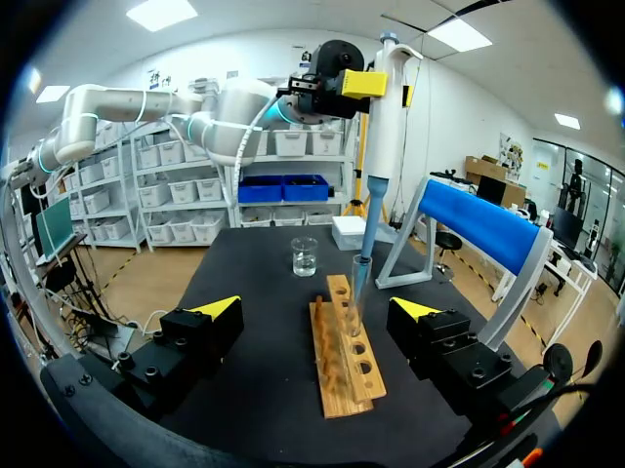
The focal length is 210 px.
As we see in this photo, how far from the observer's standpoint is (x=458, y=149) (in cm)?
250.1

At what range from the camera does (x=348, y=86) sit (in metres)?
0.146

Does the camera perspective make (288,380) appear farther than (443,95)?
No

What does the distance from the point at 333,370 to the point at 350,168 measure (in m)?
2.272

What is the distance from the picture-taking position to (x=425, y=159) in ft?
8.224

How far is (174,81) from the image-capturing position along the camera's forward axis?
158.4 cm

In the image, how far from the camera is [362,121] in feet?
5.359

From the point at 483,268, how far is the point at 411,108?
220.7cm

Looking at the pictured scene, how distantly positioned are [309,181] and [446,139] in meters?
2.193

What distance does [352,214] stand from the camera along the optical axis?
2.021 metres

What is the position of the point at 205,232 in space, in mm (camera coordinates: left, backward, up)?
(1124, -1869, -42)

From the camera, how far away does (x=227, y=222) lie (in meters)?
2.147

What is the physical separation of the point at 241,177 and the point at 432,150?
2569 millimetres

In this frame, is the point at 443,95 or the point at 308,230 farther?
the point at 443,95

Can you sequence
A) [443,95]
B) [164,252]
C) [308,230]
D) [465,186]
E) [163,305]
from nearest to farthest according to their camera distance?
[308,230], [163,305], [465,186], [164,252], [443,95]

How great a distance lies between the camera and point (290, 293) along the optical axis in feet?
1.483

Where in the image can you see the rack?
(342, 367)

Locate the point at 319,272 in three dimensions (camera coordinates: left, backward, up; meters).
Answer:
(-0.007, -0.531, -0.115)
